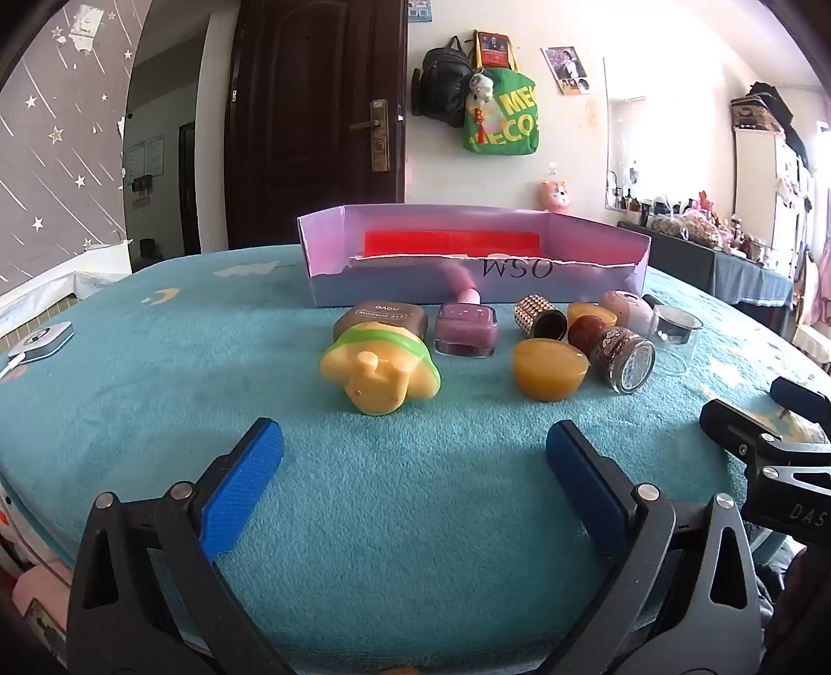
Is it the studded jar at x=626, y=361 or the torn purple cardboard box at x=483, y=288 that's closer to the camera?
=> Closer: the studded jar
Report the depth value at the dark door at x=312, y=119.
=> 93.4 centimetres.
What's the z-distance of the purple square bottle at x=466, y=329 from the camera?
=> Approximately 17.5 centimetres.
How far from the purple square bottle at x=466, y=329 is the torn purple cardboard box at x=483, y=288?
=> About 8.1 centimetres, straight-line.
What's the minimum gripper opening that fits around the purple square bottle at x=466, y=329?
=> Around 3.5 centimetres across.
